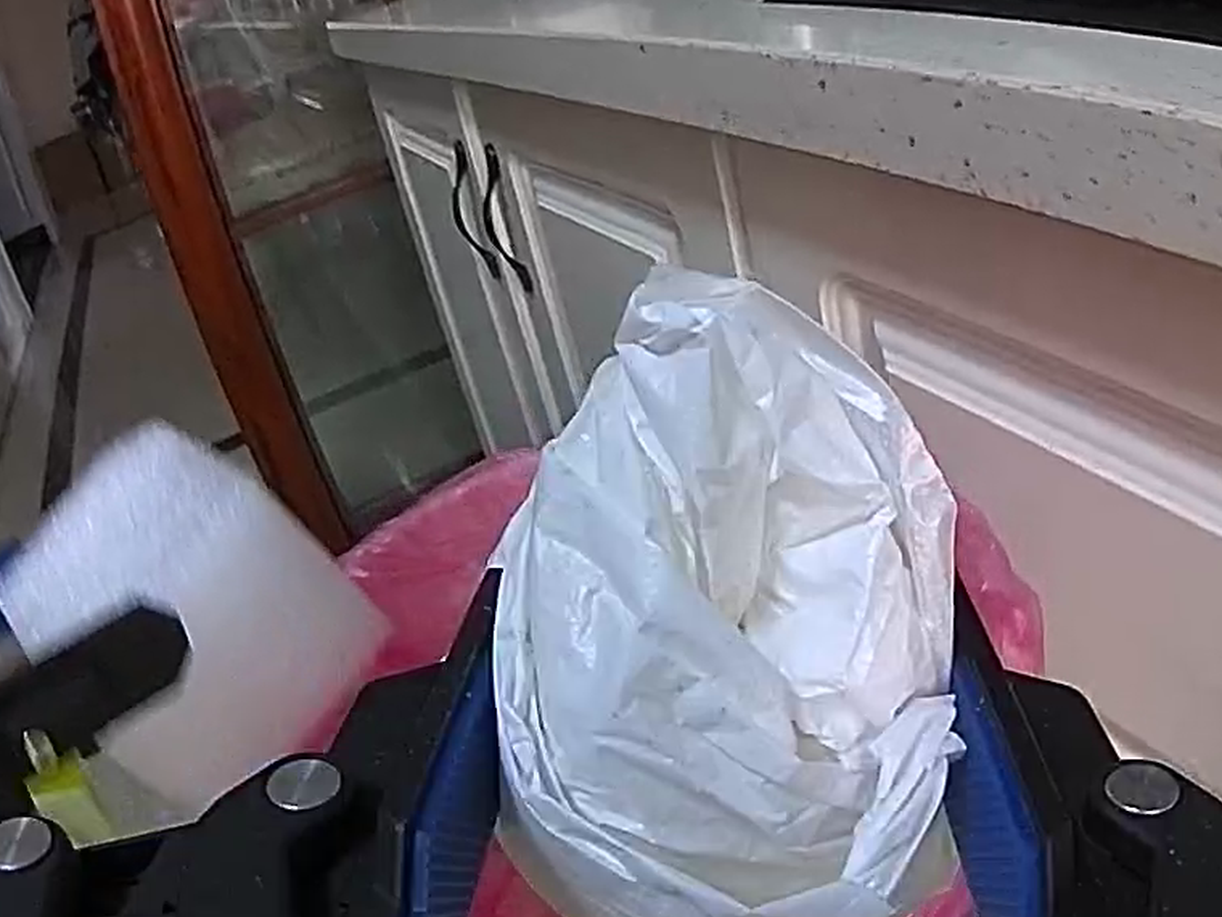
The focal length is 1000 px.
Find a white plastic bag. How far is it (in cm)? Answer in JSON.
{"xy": [722, 616], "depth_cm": 9.2}
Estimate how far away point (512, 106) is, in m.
0.681
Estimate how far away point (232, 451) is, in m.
1.909
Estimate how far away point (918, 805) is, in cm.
9.2
